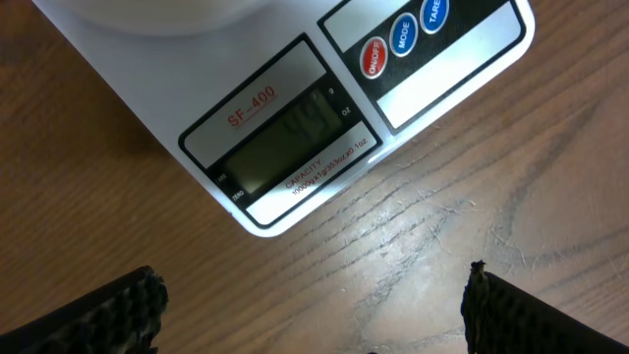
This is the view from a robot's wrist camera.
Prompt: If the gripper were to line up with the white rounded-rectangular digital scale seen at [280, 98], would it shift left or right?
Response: left

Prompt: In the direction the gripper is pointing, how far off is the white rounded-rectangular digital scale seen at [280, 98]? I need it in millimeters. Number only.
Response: 60

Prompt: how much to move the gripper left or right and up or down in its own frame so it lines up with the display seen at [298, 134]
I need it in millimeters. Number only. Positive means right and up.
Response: (-7, 29)

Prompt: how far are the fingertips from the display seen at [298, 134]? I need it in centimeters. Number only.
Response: 6.6

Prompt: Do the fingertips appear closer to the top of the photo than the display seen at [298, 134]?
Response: no

